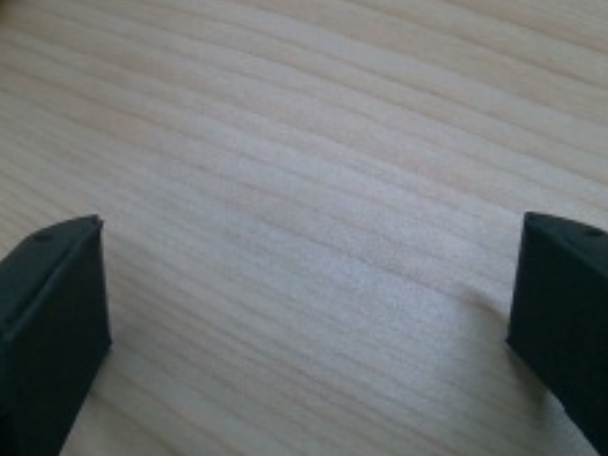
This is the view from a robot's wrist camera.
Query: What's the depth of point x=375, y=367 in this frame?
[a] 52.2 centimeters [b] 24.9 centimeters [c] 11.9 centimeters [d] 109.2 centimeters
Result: c
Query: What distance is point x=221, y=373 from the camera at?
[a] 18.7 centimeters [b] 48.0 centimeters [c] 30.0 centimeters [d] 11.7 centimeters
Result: d
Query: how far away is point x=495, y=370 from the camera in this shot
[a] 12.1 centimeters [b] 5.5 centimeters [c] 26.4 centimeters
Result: a
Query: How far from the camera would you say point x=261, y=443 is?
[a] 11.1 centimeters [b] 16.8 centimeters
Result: a
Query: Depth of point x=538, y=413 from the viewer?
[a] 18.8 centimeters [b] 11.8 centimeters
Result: b
